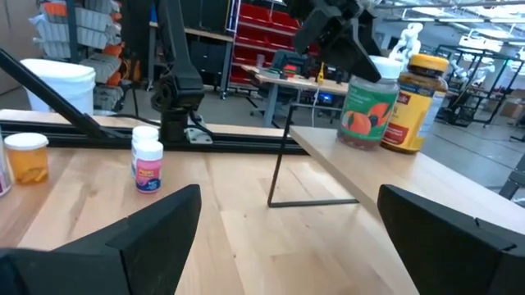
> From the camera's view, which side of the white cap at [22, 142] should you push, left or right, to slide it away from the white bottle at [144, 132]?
Right
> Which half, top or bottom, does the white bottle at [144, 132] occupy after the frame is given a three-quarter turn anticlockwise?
Top
